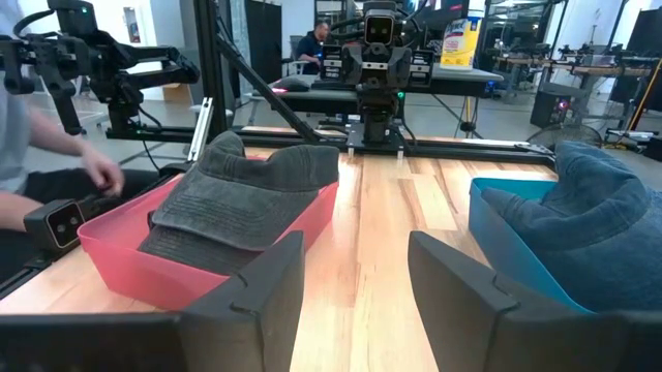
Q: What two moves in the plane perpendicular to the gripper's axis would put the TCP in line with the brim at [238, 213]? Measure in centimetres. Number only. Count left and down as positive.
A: (9.8, 8.0)
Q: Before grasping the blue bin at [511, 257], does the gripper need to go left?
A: no
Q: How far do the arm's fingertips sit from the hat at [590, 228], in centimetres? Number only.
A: 29.9
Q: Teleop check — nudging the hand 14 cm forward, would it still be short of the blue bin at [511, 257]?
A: yes
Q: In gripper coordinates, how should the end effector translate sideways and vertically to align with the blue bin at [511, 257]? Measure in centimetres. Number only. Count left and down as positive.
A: (-17.0, 12.5)
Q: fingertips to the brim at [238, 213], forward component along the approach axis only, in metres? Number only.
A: 0.197
